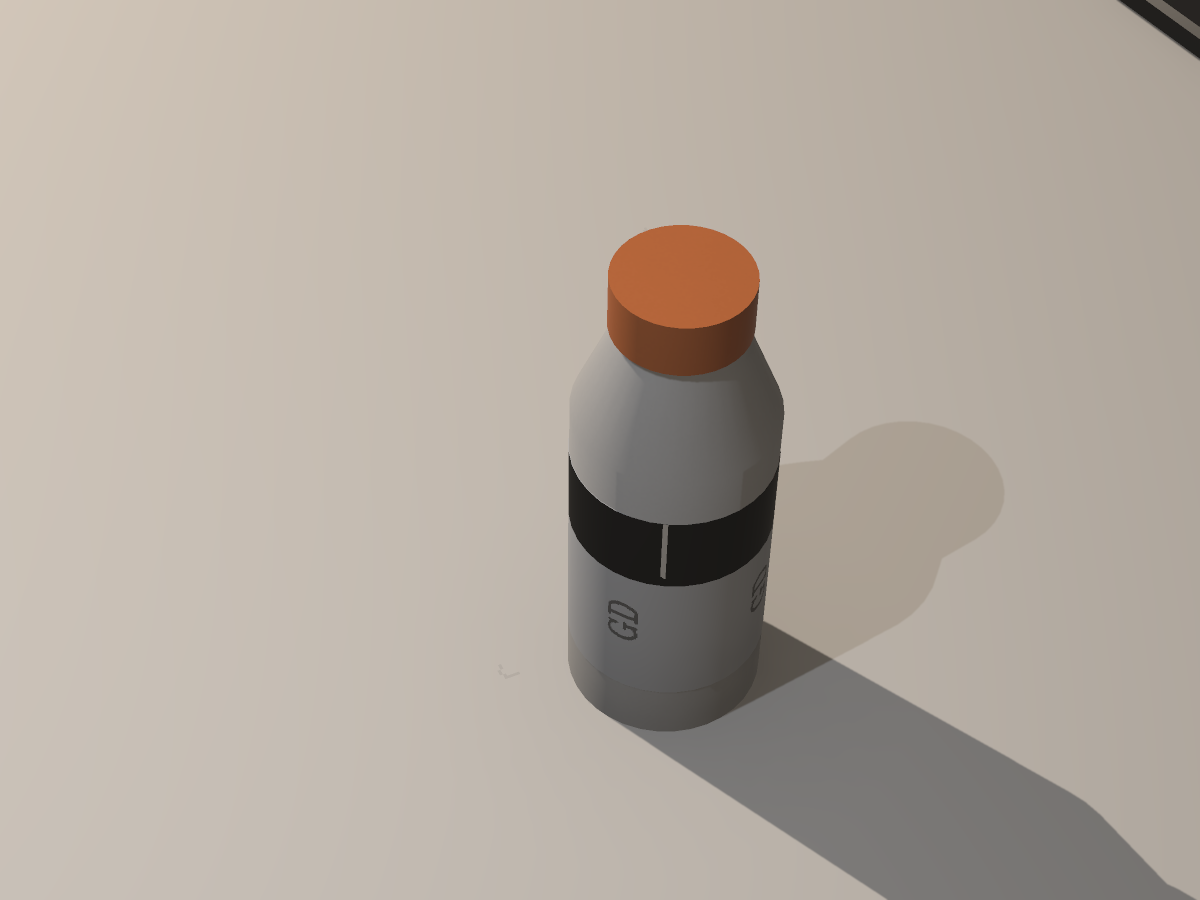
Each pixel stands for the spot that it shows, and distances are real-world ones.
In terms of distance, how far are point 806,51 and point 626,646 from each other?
260 millimetres

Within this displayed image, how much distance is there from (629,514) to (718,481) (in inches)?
0.83

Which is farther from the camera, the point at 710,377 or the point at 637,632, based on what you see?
the point at 637,632

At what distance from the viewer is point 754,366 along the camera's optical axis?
18.41 inches

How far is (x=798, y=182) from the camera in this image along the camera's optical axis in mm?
661

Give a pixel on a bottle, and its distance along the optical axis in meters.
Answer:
(672,485), 0.468 meters

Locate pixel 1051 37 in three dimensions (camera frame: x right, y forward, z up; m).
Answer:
(0.139, 0.709, 0.127)

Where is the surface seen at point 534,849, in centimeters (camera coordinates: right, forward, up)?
(-1.4, 50.8, -8.8)

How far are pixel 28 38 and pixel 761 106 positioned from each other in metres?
0.223

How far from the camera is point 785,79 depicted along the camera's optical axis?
2.275 ft

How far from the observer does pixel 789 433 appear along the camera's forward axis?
59.4cm

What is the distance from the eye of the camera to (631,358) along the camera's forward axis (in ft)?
1.501

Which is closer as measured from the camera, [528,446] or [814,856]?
[814,856]

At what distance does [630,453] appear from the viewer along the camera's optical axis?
0.467 metres

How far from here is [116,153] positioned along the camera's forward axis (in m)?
0.666

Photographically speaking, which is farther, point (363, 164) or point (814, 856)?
point (363, 164)

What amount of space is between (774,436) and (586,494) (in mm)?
41

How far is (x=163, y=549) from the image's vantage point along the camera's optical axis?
565mm
